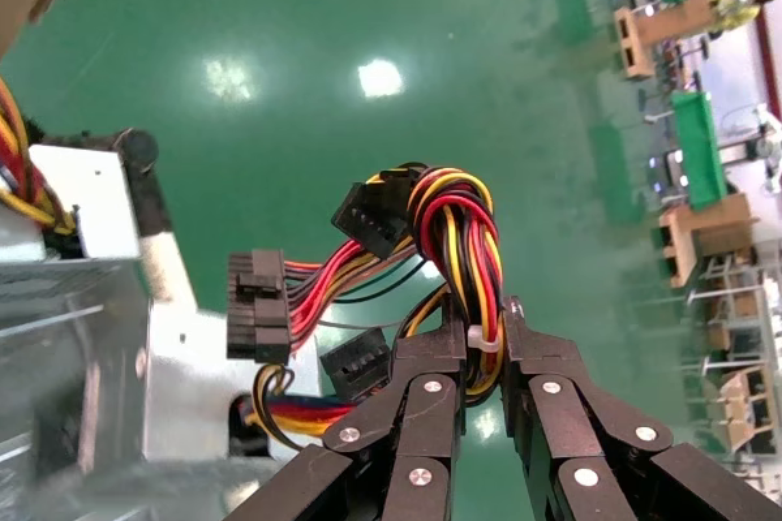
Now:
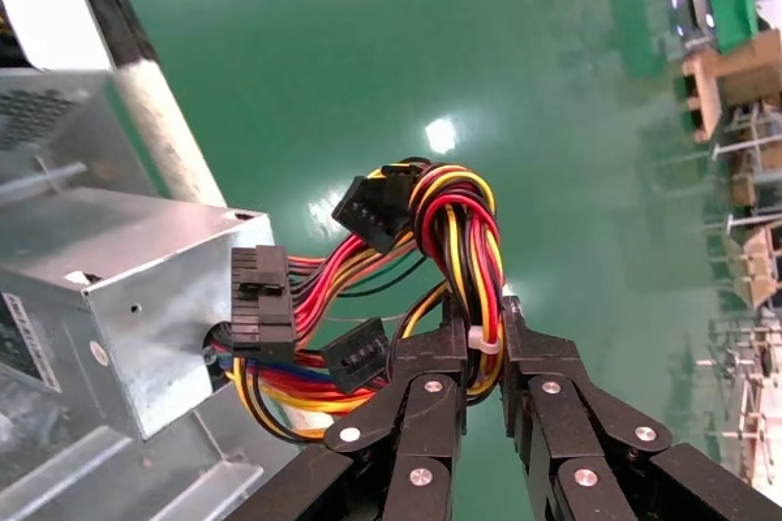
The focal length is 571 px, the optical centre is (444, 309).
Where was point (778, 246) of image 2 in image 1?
[754, 392]
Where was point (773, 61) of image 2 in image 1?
[742, 220]
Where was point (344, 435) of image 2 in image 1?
on the gripper
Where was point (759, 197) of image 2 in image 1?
[733, 342]
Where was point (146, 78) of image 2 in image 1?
[161, 243]
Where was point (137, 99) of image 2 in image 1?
[151, 258]
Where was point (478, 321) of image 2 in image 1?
on the gripper
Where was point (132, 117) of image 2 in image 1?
[145, 270]
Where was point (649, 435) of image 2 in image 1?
on the gripper
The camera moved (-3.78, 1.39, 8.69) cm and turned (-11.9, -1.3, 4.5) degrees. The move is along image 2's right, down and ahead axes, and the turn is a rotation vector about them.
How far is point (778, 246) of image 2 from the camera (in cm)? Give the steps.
In image 1: (754, 392)
Lens distortion: small
With the camera's turn undone = (754, 392) rotated by (11.9, 1.3, -4.5) degrees = (771, 248)
Parallax in x = 771 − 778 = -7 px, too small to triangulate
Depth by eye ≈ 609.8 cm
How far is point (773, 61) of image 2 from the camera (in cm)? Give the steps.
In image 1: (742, 220)
Lens distortion: small
With the camera's turn undone = (742, 220) rotated by (11.9, 1.3, -4.5) degrees = (764, 65)
Parallax in x = 764 − 773 = -9 px, too small to triangulate
Depth by eye ≈ 496.2 cm
